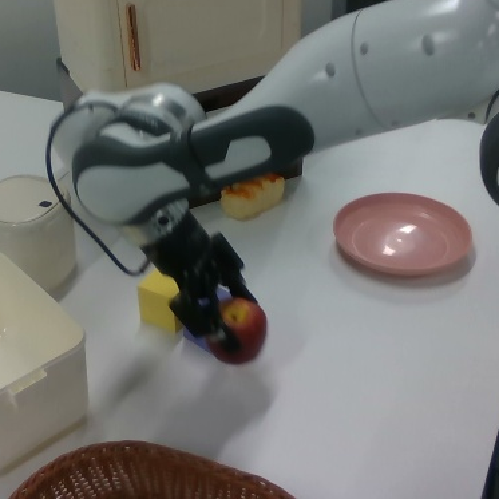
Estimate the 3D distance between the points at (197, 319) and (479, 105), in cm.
40.3
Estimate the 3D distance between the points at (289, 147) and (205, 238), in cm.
27.3
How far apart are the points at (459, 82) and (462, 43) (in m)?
0.03
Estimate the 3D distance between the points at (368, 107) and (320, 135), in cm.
4.7
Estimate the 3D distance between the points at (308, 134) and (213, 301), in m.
0.32
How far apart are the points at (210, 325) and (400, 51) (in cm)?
41.5
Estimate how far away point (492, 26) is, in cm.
62.6
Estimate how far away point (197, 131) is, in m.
0.73
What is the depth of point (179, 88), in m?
0.87
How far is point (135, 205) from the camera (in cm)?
78.4
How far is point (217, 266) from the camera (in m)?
0.98
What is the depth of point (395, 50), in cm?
65.1
